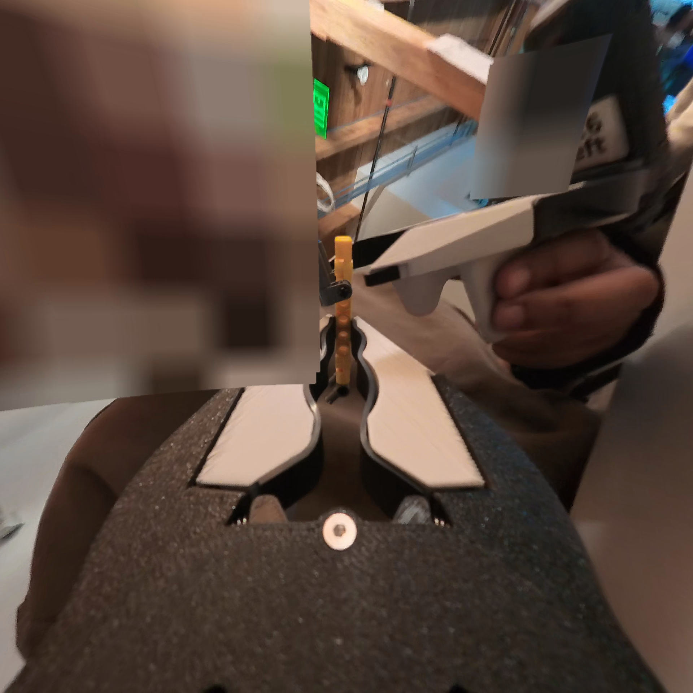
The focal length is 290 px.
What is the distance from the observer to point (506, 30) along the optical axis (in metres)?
4.223

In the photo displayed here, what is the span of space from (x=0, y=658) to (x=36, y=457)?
116.2 cm

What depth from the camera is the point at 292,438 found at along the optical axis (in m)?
0.074

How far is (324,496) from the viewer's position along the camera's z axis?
17.7 centimetres

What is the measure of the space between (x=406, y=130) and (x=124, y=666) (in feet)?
18.343

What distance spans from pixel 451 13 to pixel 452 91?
3.276m

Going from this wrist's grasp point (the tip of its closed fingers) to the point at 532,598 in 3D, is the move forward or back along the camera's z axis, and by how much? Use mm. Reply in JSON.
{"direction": "back", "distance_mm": 108}

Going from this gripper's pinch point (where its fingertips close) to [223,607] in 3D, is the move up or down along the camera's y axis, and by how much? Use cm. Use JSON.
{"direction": "down", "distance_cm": 5.3}

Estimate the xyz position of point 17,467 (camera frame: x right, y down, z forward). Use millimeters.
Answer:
(-2426, 889, 2141)

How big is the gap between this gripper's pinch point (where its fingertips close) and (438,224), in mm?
63

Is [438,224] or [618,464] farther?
[618,464]

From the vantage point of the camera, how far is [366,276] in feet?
0.358

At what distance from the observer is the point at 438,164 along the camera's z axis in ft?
15.356

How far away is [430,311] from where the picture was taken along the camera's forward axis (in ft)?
0.654

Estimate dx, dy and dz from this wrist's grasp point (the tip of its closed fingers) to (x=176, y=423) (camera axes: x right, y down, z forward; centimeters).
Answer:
(-13.4, 7.6, 7.7)

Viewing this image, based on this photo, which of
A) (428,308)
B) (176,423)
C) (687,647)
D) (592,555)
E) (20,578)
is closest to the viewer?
(687,647)

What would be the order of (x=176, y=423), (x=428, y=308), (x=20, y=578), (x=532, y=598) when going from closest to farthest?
(x=532, y=598) < (x=428, y=308) < (x=176, y=423) < (x=20, y=578)

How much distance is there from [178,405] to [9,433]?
128.99 inches

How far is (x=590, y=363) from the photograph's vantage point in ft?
0.587

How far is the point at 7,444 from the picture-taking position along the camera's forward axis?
222.5 cm

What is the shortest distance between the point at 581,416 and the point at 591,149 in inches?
6.10

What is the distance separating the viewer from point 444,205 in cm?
426.9

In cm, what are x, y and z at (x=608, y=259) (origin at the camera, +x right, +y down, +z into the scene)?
(12.9, -4.3, 14.3)

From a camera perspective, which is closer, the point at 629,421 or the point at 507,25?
the point at 629,421

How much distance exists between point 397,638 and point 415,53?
2286mm

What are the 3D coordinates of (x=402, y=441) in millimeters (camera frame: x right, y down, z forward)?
(14, 24, 73)

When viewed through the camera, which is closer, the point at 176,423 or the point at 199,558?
the point at 199,558
